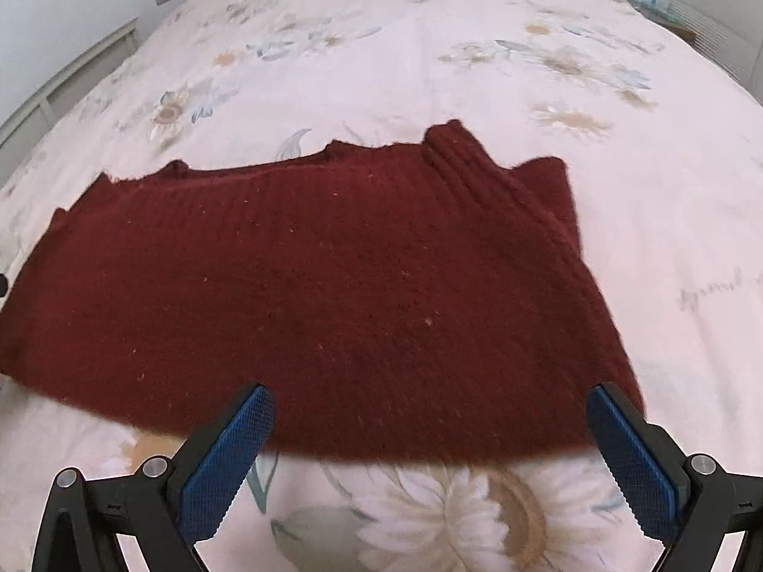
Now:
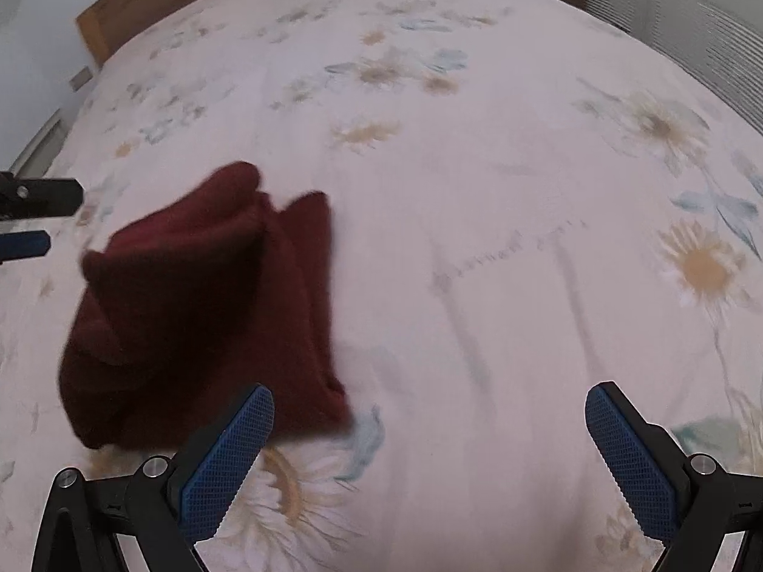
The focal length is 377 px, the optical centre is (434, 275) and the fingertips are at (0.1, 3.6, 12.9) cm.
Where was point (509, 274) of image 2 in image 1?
[735, 306]
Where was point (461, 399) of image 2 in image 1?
[716, 425]
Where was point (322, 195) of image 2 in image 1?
[563, 167]
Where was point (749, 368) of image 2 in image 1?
out of view
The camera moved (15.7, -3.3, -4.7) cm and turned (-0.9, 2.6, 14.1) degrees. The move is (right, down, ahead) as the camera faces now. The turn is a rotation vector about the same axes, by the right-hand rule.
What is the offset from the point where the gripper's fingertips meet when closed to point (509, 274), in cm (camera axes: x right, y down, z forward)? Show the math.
In image 1: (735, 306)
Lens distortion: too large to triangulate
Depth by eye ≈ 26.1 cm
Right of the camera = (x - centre x) · depth / focal length = (509 - 434) · 26.1 / 377 = 5.2 cm
Down from the camera = (y - centre y) · depth / focal length = (274 - 275) · 26.1 / 377 = -0.1 cm
Offset = (right, down, depth) - fingertips = (5.2, -0.1, 26.1) - (0.1, 3.6, 12.9) = (5.1, -3.7, 13.2) cm
Between the fingers? no
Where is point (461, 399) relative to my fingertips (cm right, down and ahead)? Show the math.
In image 1: (716, 425)
Lens distortion: too large to triangulate
Depth by eye ≈ 21.7 cm
Right of the camera ≈ 1.6 cm
Down from the camera ≈ 7.5 cm
Offset = (right, down, depth) - fingertips = (1.6, 7.5, 21.7) - (0.1, 3.6, 12.9) = (1.5, 3.9, 8.8) cm
Between the fingers? no
